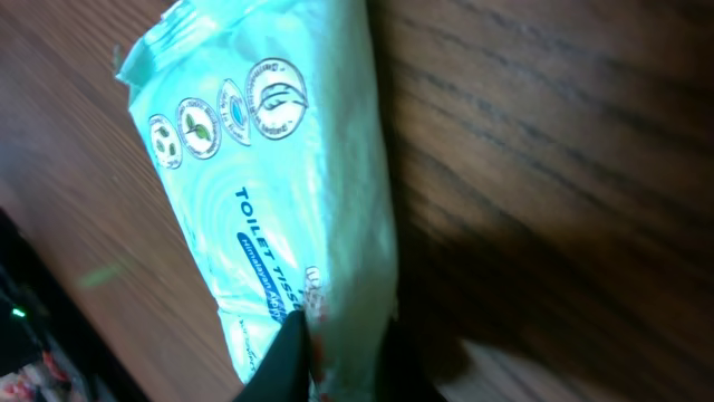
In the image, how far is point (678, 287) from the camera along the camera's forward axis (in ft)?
0.200

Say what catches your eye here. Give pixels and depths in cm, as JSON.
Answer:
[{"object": "packet", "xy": [279, 168], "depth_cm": 8.3}]

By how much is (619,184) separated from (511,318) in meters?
0.037

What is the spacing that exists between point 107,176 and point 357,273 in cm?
17.5

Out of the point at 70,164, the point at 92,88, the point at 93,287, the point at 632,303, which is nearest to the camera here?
the point at 632,303

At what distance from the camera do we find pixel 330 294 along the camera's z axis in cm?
7.7

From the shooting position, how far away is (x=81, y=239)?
262 mm

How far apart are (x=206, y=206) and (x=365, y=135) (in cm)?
5.5

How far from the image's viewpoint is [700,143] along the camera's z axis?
0.053 m

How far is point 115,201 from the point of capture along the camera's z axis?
196 millimetres

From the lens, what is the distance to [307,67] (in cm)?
7.2

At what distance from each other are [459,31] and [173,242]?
0.513 ft

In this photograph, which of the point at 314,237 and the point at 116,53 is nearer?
the point at 314,237

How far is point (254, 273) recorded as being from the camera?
99mm

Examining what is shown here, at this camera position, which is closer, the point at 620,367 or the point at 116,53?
the point at 620,367

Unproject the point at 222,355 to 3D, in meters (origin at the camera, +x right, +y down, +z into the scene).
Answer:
(-0.068, 0.081, 0.186)

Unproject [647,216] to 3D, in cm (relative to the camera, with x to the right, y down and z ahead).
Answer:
(4.9, 0.3, 6.0)

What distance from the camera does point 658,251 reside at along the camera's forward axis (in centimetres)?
6.1
